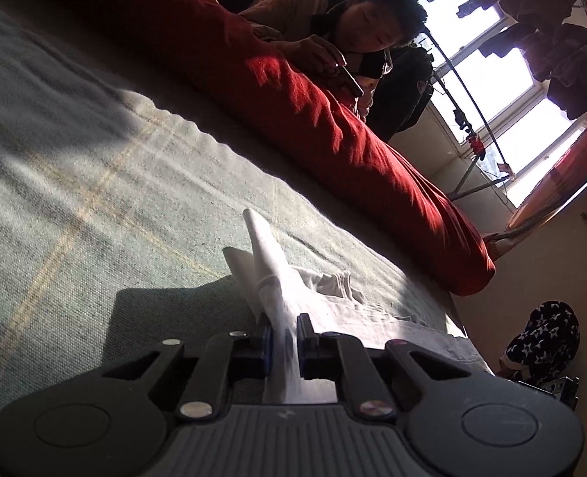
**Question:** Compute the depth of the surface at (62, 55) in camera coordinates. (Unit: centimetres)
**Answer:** 20

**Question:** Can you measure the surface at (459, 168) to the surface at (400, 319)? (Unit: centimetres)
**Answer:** 247

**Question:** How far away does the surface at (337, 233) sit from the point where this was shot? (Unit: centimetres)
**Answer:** 41

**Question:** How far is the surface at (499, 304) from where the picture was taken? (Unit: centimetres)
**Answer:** 146

